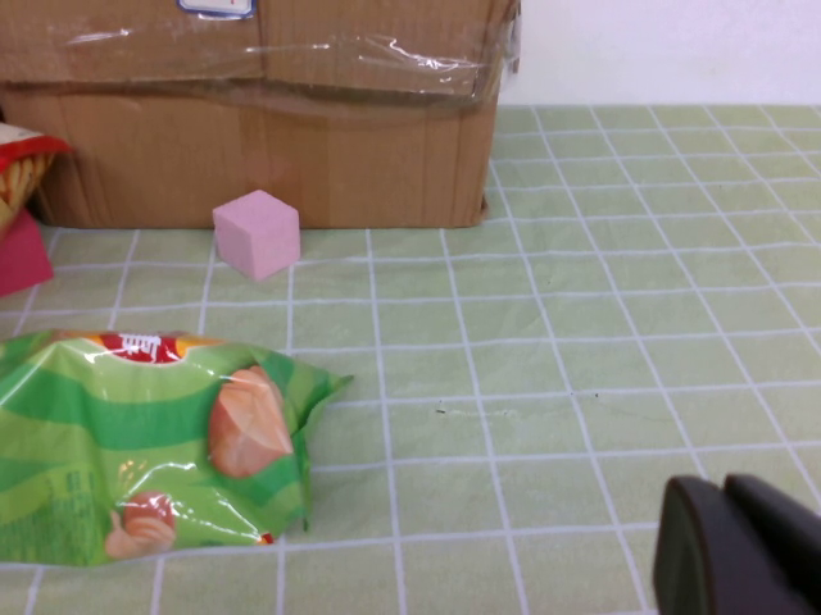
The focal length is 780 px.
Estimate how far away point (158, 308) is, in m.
0.447
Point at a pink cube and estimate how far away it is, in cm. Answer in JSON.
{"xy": [257, 232], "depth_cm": 45.1}
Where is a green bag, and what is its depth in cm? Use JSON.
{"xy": [143, 450], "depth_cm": 30.1}
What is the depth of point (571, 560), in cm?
33.6
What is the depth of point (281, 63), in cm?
42.1
